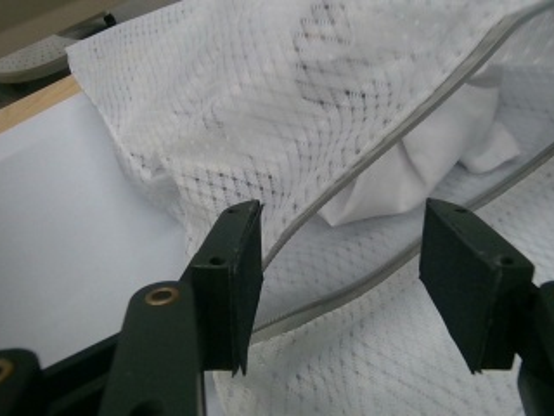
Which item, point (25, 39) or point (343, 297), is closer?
point (343, 297)

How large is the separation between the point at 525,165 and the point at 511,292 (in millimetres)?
152

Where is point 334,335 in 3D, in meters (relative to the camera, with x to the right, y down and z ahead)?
(0.025, 0.055, 0.160)

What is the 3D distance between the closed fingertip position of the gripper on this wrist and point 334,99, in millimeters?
66

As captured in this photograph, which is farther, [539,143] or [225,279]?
[539,143]

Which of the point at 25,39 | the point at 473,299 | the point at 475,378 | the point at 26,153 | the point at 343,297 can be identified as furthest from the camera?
the point at 25,39

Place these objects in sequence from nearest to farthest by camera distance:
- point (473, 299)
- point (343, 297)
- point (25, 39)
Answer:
point (473, 299) → point (343, 297) → point (25, 39)

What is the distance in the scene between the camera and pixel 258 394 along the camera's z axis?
0.502ft

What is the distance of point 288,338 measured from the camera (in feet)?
0.537

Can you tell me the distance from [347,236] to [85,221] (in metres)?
0.159

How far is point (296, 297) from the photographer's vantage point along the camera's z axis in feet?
0.572

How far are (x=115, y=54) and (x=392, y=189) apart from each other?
0.636ft

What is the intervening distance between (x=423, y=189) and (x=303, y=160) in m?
0.065

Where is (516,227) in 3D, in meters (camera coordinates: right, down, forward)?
(0.113, 0.009, 0.168)

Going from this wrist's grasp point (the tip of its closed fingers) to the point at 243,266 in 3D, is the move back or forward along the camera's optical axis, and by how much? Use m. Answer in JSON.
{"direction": "back", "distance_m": 0.029}

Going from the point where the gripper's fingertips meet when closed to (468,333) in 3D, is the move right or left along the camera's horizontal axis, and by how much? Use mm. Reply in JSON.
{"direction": "right", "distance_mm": 22}

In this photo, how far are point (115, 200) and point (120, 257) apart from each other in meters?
0.045

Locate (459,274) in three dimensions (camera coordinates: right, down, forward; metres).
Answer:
(0.040, 0.015, 0.079)

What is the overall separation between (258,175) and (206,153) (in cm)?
3.1

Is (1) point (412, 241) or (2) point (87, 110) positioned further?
(2) point (87, 110)

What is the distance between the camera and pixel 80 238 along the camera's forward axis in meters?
0.229

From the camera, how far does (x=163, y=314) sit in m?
0.067

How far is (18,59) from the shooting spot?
1504 mm

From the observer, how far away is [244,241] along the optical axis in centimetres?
8.6

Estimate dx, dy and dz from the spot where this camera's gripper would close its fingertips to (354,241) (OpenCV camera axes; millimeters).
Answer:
(21, 9, 72)

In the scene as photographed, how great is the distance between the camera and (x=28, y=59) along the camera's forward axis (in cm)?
149.5

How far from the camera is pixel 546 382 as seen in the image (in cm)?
5.9
